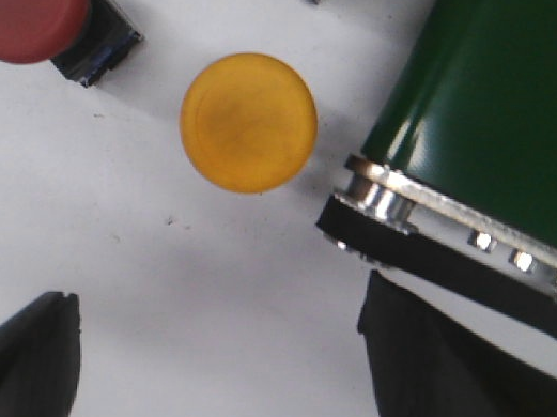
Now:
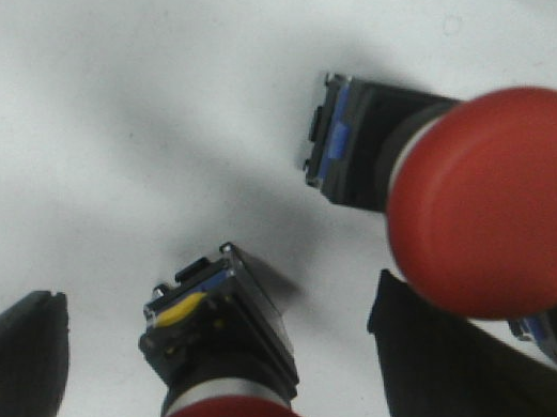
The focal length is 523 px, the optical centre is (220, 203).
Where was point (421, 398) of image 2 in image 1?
on the gripper
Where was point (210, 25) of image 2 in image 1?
out of view
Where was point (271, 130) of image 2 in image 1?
out of view
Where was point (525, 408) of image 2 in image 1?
on the gripper
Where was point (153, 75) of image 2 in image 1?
out of view
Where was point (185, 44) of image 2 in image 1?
out of view
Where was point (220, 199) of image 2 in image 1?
out of view
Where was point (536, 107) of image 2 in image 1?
out of view
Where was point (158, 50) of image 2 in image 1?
out of view
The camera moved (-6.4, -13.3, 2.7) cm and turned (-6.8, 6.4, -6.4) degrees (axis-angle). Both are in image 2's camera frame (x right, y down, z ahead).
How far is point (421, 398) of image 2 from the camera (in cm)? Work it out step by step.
Match in image 1: it moves with the camera, so can't triangulate
Depth: about 9.9 cm
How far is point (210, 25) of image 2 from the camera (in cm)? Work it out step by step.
Match in image 1: out of view, so can't triangulate
Depth: about 14.6 cm
